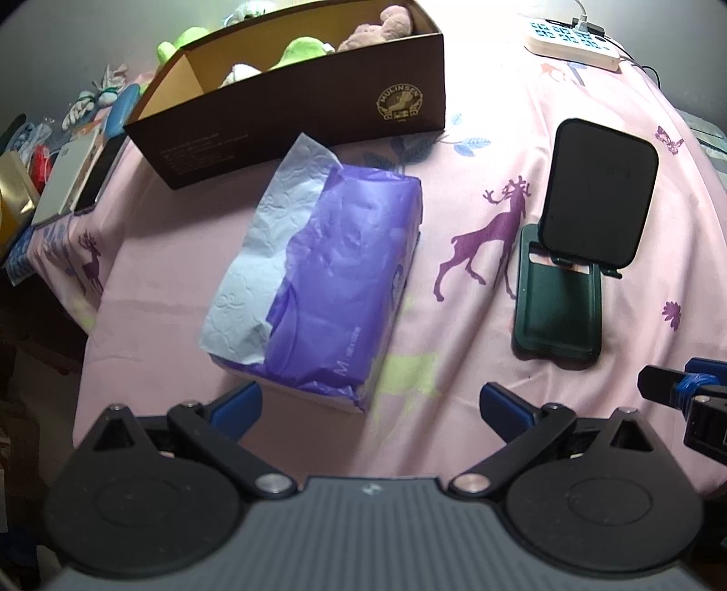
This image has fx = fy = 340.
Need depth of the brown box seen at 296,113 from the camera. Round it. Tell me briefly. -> It's roughly 28 cm from the lens.
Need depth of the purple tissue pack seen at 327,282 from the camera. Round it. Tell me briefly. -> It's roughly 19 cm from the lens.
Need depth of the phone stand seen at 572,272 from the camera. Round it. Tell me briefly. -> It's roughly 24 cm from the lens.
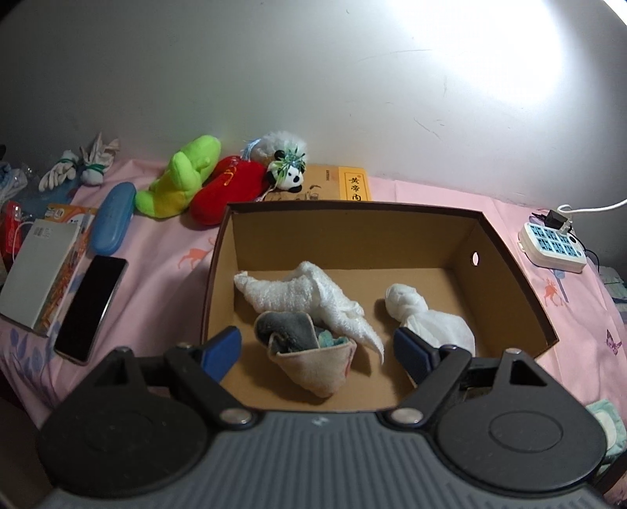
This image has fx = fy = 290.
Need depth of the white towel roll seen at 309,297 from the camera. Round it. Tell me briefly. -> It's roughly 30 cm from the lens.
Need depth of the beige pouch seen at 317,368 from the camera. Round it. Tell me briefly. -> It's roughly 26 cm from the lens.
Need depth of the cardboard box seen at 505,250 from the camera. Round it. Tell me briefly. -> It's roughly 31 cm from the lens.
